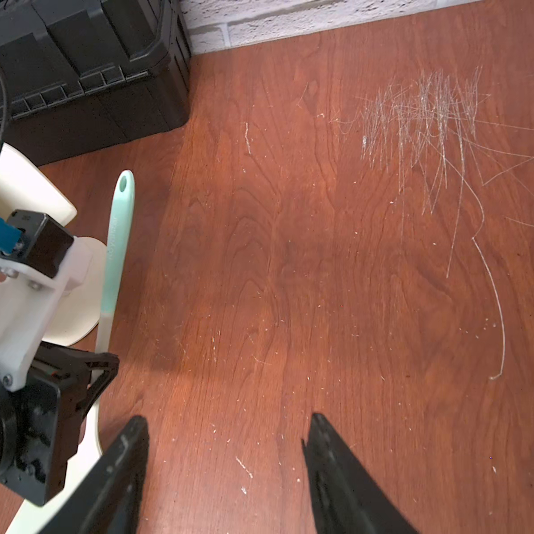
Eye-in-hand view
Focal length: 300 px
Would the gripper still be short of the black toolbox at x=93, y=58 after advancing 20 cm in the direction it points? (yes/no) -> yes
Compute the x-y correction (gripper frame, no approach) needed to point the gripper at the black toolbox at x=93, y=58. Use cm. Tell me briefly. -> It's 15.8 cm to the left and 13.0 cm up.
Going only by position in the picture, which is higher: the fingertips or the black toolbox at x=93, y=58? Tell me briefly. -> The black toolbox at x=93, y=58 is higher in the picture.
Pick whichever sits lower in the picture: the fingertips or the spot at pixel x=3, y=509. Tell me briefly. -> The spot at pixel x=3, y=509 is lower in the picture.
